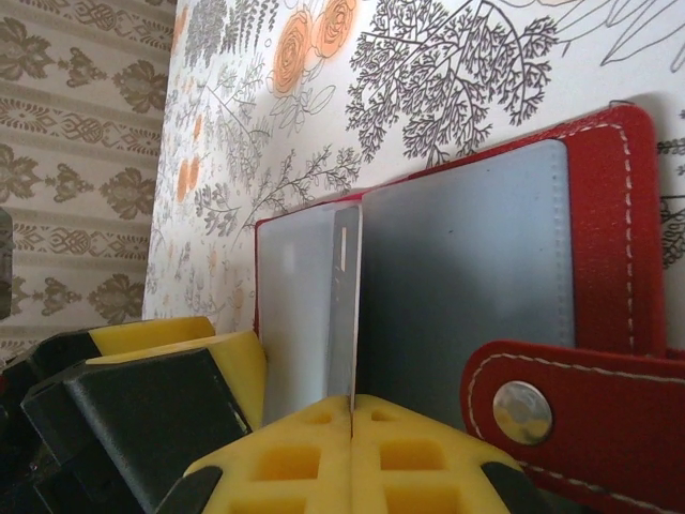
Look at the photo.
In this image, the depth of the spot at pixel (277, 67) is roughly 21.4 centimeters.
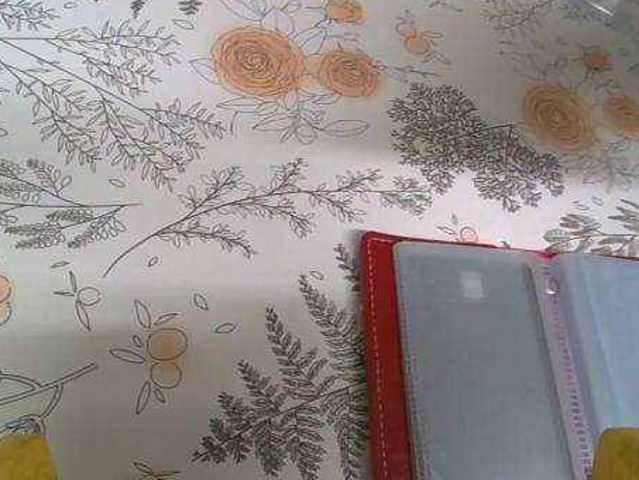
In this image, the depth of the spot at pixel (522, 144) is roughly 25.6 centimeters.
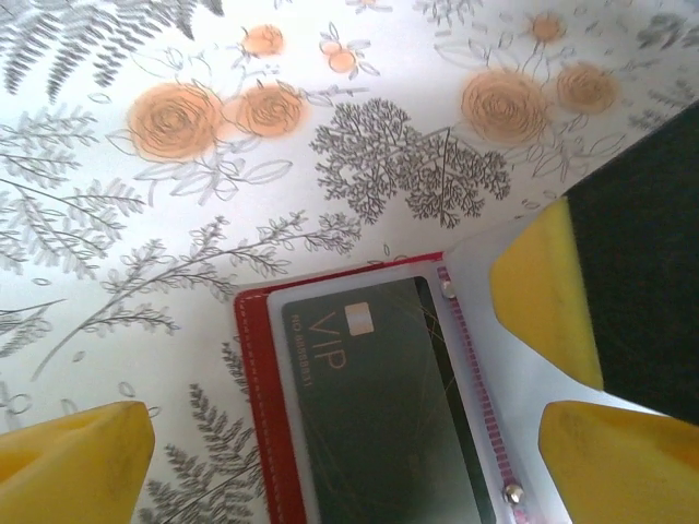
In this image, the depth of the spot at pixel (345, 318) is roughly 15.1 centimeters.
